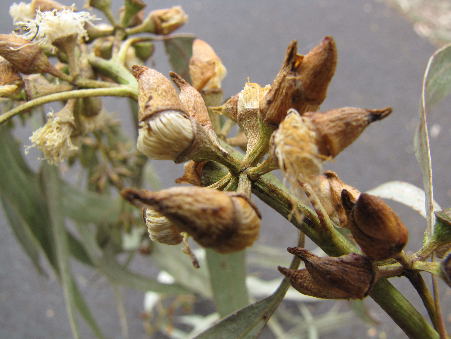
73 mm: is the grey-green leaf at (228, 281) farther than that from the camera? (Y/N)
Y
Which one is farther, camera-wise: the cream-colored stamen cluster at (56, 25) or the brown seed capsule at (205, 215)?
cream-colored stamen cluster
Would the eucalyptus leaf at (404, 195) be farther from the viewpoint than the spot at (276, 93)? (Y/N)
Y
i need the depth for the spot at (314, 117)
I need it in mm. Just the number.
48
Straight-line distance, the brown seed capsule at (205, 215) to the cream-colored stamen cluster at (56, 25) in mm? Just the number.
44
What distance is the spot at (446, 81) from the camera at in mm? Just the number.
81
